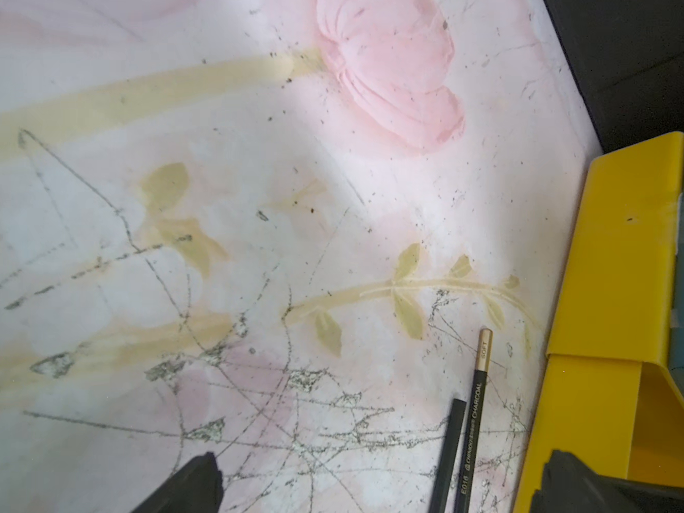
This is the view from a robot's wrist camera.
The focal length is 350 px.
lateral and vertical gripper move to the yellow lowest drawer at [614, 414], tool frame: Right by 5.6 inches, then down by 3.1 inches.
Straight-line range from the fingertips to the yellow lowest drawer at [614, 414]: 7.3 inches.
